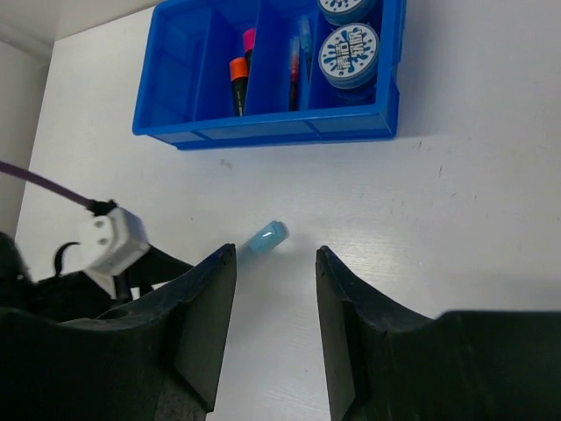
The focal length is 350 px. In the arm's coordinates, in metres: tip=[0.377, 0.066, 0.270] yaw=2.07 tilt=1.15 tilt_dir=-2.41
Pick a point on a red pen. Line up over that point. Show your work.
Red pen: at (294, 54)
Going straight down, the gripper lands at: (394, 272)
Offset right in the picture ≈ -0.105 m
Offset up in the picture ≈ 0.284 m
Picture right, in the arm's axes = (cos(yaw), sin(yaw)) = (cos(2.07), sin(2.07)) = (-0.479, 0.878)
Picture up, in the arm's axes = (-sin(yaw), cos(yaw)) = (-0.878, -0.479)
Move = offset right * picture right + offset up * picture up = -0.105 * (-0.479, 0.878) + 0.284 * (-0.878, -0.479) = (-0.199, -0.228) m
New position = tip + move = (0.377, 0.066) + (-0.199, -0.228) = (0.178, -0.162) m
Length of the move = sqrt((-0.199)^2 + (-0.228)^2) = 0.303 m
Lined up before moving (within 0.02 m)? 0.303 >= 0.02, so no
